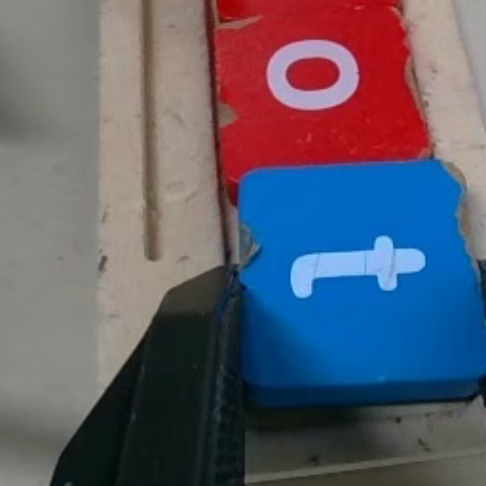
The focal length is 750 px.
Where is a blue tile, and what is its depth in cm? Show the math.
Position in the image: (361, 272)
Edges: (359, 164), (368, 403)
Size in the image = √((368 - 359)² + (403 - 164)²) = 239 px
Actual size ≈ 3.1 cm
Distance from the camera = focal length · actual size / size in the image = 750 · 3.1 / 239 = 9.7 cm
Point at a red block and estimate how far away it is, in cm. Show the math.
Position in the image: (316, 88)
Edges: (220, 116), (411, 72)
Size in the image = √((411 - 220)² + (116 - 72)²) = 196 px
Actual size ≈ 3.0 cm
Distance from the camera = focal length · actual size / size in the image = 750 · 3.0 / 196 = 11.5 cm
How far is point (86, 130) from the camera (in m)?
0.12
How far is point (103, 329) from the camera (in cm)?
10.9
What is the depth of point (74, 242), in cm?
11.6
